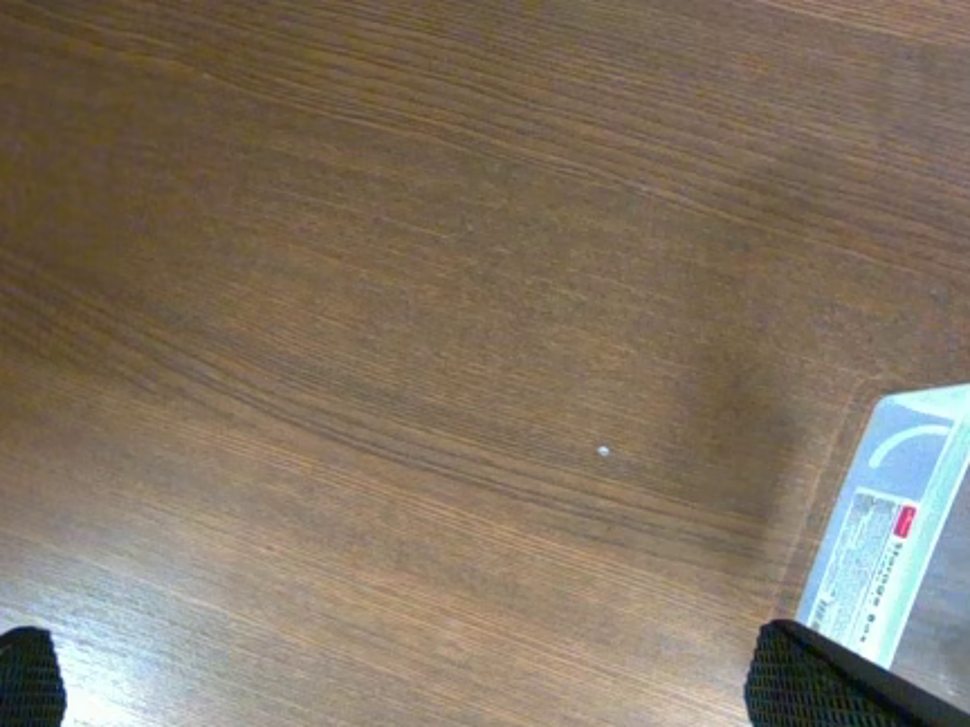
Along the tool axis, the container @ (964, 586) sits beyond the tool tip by 20 cm.
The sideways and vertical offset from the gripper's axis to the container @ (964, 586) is 26 cm right and 15 cm down.
